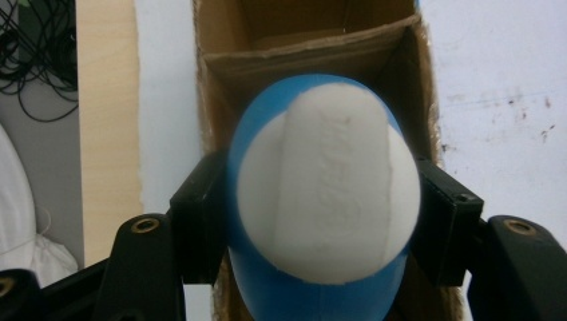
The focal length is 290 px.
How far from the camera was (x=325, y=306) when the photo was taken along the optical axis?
78 mm

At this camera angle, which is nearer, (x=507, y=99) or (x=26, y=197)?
(x=507, y=99)

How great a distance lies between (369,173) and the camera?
6.5 centimetres

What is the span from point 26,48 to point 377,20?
1.367 m

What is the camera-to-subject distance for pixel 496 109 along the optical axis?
0.892ft

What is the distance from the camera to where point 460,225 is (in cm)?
7.6

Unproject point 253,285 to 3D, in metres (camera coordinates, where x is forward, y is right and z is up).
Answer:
(0.085, -0.009, -0.037)

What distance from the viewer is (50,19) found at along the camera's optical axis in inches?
40.19

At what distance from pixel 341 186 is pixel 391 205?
0.040ft

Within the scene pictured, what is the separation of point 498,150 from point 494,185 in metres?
0.033

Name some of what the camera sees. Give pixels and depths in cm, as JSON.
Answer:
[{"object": "blue bottle", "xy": [324, 201], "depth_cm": 6.5}]

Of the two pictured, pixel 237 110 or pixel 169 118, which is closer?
pixel 237 110

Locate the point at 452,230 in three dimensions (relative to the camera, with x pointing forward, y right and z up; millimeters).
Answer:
(77, 45, -19)

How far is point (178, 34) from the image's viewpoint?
31.9cm

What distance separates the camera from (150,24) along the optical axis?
324 millimetres

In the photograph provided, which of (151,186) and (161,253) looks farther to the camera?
(151,186)

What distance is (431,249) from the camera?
8.4 centimetres

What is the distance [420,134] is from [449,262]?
0.061 m
